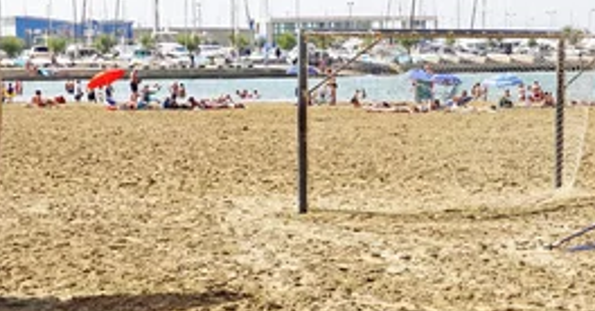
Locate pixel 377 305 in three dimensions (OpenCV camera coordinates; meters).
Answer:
(0.56, 1.04, 9.75)

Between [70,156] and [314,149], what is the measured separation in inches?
165

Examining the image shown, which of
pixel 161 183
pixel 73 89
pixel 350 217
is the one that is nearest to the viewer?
pixel 350 217

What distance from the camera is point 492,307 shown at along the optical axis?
9.62 metres

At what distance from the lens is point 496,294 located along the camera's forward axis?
10.1 m

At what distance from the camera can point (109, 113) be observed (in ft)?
120

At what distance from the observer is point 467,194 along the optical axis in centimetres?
1693

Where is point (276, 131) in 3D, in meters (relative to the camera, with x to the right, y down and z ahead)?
(-0.44, -0.49, 29.08)

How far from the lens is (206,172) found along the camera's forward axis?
19792mm

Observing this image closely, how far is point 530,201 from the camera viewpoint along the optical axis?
16.2 metres

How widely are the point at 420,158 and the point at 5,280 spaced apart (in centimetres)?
1144

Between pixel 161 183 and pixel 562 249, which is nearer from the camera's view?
pixel 562 249

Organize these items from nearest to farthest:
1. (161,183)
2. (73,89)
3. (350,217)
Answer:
(350,217), (161,183), (73,89)

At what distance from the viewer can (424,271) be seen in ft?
36.8

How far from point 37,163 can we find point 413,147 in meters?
6.48

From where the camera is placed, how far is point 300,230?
13.8 m

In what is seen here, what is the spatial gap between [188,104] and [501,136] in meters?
18.4

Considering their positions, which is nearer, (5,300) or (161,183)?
(5,300)

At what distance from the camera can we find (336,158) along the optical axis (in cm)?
2201

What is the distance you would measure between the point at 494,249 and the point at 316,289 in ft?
8.58

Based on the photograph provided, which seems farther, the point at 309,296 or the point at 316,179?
the point at 316,179

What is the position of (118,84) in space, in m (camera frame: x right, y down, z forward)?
(-9.03, -3.58, 71.32)

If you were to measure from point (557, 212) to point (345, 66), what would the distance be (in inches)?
162
